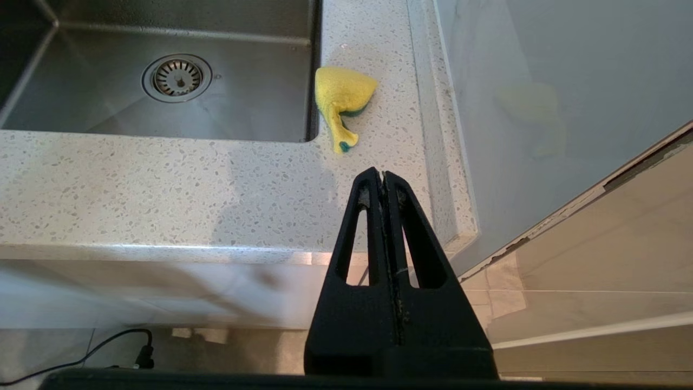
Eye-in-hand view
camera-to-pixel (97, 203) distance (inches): 11
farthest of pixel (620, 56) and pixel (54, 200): pixel (54, 200)
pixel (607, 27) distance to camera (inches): 6
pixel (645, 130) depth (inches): 5
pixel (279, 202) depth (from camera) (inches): 12
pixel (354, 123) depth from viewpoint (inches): 13
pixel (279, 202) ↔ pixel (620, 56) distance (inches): 10
